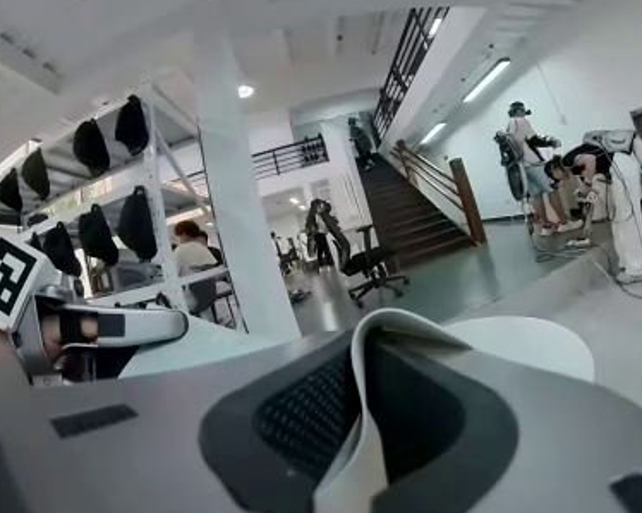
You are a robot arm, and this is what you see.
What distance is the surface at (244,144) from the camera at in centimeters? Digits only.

151

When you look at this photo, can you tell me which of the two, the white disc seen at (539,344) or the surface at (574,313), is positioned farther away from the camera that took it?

surface at (574,313)

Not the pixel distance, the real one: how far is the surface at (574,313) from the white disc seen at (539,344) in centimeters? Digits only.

149

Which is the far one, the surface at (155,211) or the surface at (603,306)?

surface at (603,306)

